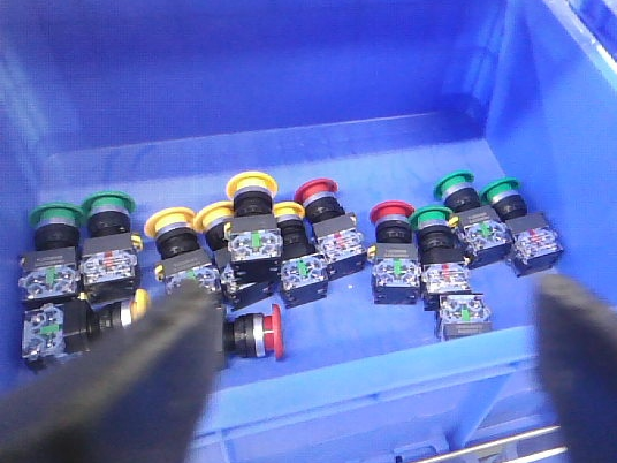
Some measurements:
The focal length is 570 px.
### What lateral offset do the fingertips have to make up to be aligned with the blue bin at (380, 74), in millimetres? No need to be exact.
right: 17 millimeters

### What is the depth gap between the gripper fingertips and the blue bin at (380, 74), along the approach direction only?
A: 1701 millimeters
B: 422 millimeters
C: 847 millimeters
B: 422 millimeters

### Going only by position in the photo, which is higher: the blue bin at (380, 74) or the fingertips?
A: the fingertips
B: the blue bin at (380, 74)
B: the blue bin at (380, 74)

